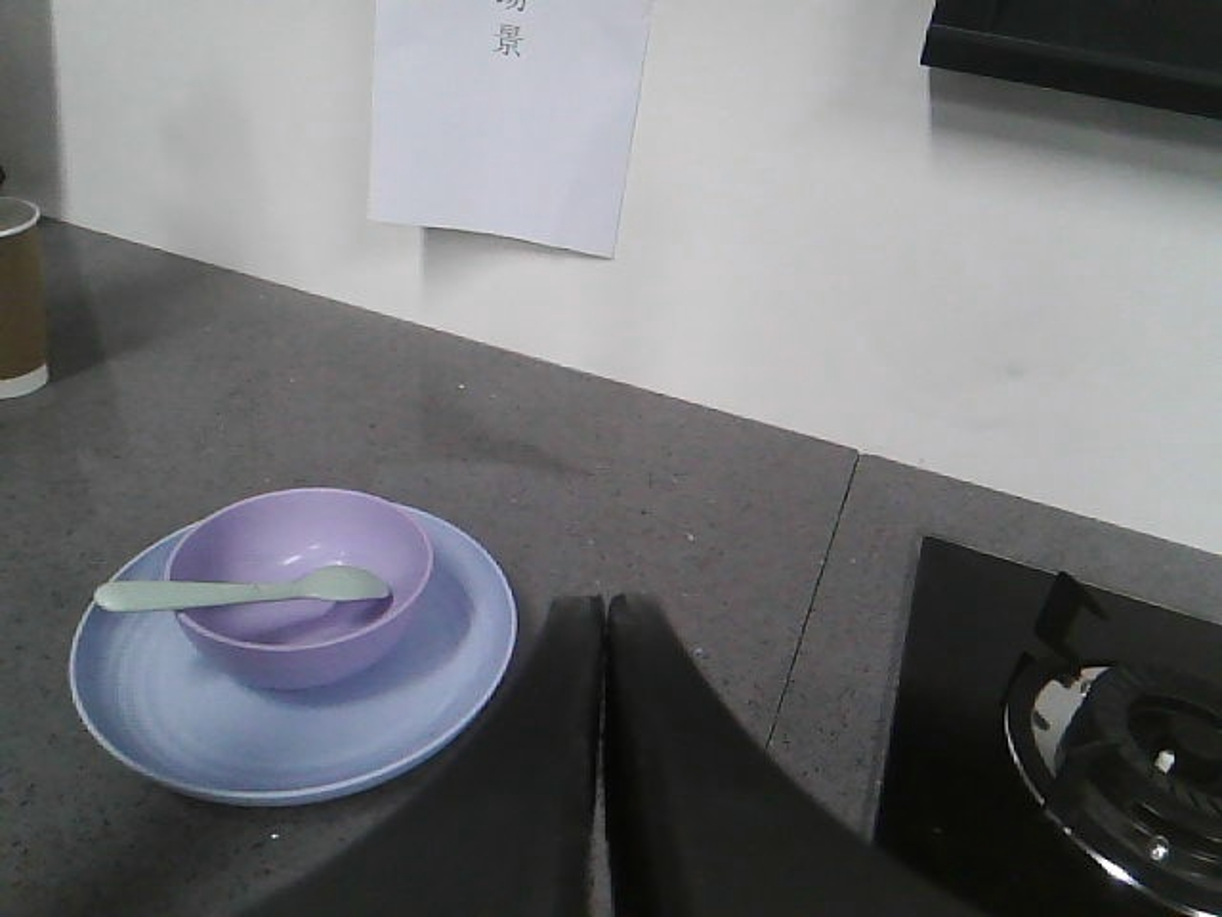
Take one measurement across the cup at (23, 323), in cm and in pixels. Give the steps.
Real span ≈ 14.1 cm
Edges: (23, 201), (23, 394)
Apparent span = 394 − 201 = 193 px
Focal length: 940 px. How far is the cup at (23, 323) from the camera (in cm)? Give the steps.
Depth = focal length × real span ÷ apparent span = 940 × 14.1 ÷ 193 = 68.7 cm
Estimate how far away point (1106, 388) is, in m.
0.689
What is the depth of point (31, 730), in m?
0.456
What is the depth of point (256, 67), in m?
0.831
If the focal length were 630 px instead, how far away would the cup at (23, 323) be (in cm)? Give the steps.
Depth = focal length × real span ÷ apparent span = 630 × 14.1 ÷ 193 = 46.0 cm
